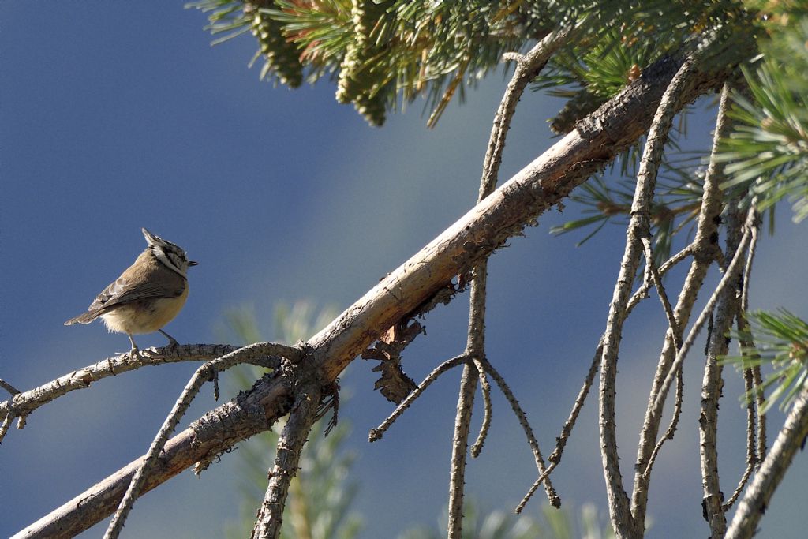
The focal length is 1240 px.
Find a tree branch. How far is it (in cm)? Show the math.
Position in the image: (682, 314)
Edges: (634, 518), (725, 88)
Size in the image = sqrt((725 - 634)^2 + (518 - 88)^2) = 440 px
Real size ≈ 31.5 cm
Distance from the camera = focal length * real size / size in the image = 1240 * 31.5 / 440 = 88.8 cm
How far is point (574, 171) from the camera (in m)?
0.947
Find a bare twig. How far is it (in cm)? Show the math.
Position in the image: (480, 275)
Edges: (448, 533), (545, 36)
Size in the image = sqrt((545 - 448)^2 + (533 - 36)^2) = 506 px
Real size ≈ 39.8 cm
Distance from the camera = focal length * real size / size in the image = 1240 * 39.8 / 506 = 97.5 cm
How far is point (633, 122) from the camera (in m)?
0.947
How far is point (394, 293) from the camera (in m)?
0.946
